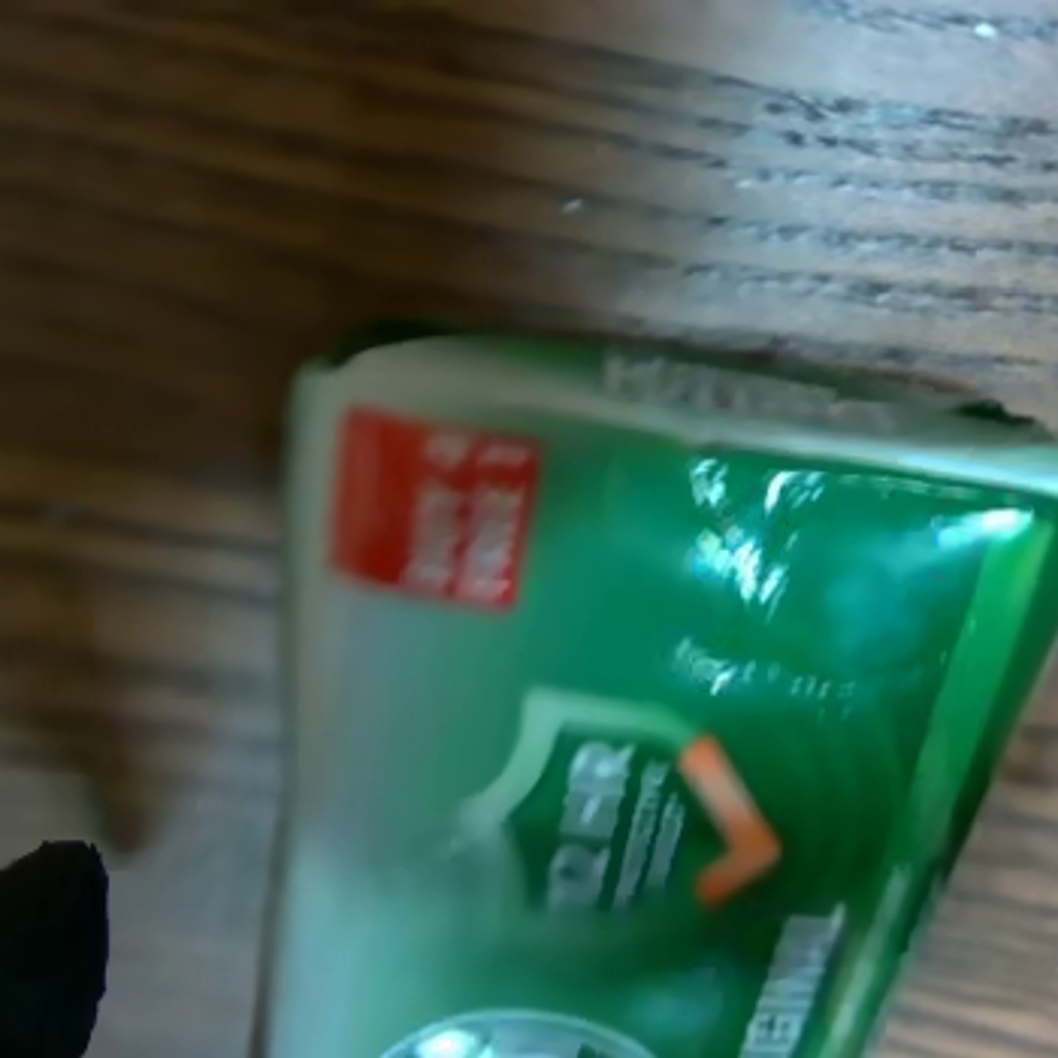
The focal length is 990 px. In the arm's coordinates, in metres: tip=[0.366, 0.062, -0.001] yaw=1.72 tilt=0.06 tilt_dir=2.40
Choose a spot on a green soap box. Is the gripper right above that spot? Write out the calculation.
Green soap box: at (693, 578)
Going straight down, the gripper lands at: (588, 894)
Gap right in the picture ≈ 0.005 m
Gap up in the picture ≈ 0.042 m
Picture right, in the arm's axes = (cos(yaw), sin(yaw)) = (cos(1.72), sin(1.72)) = (-0.149, 0.989)
Picture up, in the arm's axes = (-sin(yaw), cos(yaw)) = (-0.989, -0.149)
Move = gap right * picture right + gap up * picture up = 0.005 * (-0.149, 0.989) + 0.042 * (-0.989, -0.149) = (-0.042, -0.001) m
Goal = tip + move = (0.366, 0.062) + (-0.042, -0.001) = (0.324, 0.061) m
Distance to move = sqrt((-0.042)^2 + (-0.001)^2) = 0.042 m
Lined up (within 0.02 m)? 0.042 >= 0.02, so no
